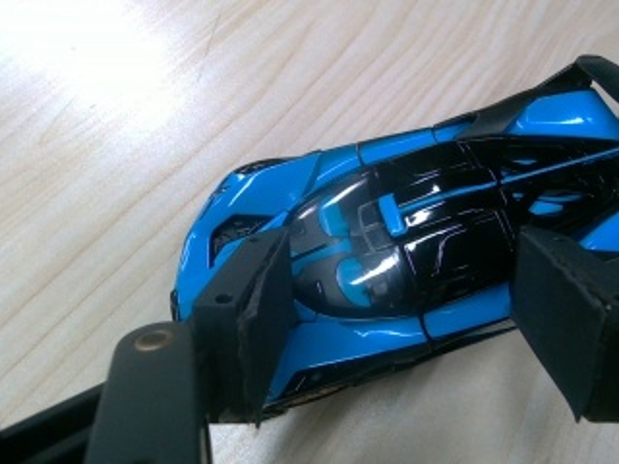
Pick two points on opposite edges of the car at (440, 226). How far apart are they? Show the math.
Physical size ≈ 5.6 cm
Edges: (406, 132), (481, 339)
Size in pixels = √((481 − 406)² + (339 − 132)²) = 220 px
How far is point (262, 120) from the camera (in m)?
0.16
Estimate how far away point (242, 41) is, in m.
0.18
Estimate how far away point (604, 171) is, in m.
0.12
